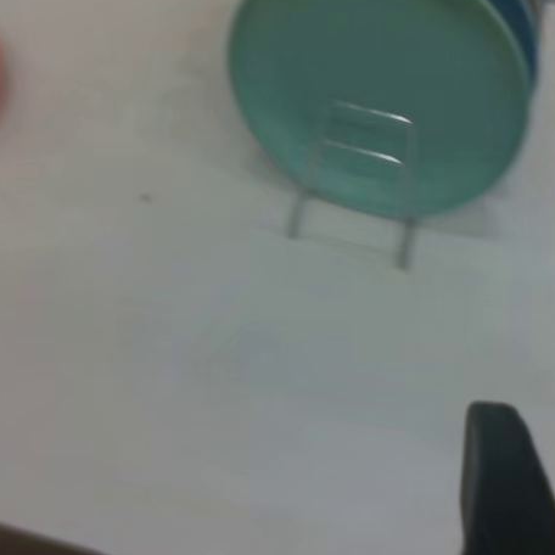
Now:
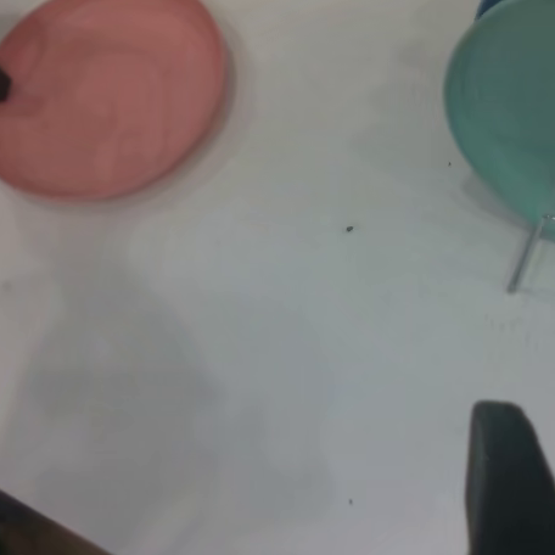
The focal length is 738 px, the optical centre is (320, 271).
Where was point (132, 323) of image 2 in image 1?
out of view
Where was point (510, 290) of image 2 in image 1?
[289, 236]
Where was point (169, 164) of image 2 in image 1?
out of view
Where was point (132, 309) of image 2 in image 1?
out of view
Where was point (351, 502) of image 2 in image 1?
[164, 414]
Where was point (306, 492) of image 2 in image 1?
[120, 413]
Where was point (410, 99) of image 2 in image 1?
[191, 98]
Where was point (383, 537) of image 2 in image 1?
[197, 438]
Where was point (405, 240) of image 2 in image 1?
[197, 203]
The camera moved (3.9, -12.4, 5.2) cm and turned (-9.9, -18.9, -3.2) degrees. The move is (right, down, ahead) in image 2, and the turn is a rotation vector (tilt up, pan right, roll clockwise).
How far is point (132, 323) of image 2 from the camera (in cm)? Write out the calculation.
Same point in image 1: out of view, so can't triangulate
Depth ≈ 49.7 cm
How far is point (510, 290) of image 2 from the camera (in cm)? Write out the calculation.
Same point in image 1: (289, 236)
Lens distortion: small
With the camera's turn undone = (289, 236) rotated by (9.9, 18.9, 3.2) degrees = (547, 106)
Shift in y = 106 - 290 = -184 px
Pixels from centre = 106 - 271 = -165 px
Depth = (focal length · move down - pixels from centre · move ahead) / shift = (738 · (-12.4) - (-165) · 5.2) / (-184) = (-9151.2 - (-858)) / (-184) = -8293.2 / (-184) = 45.1 cm
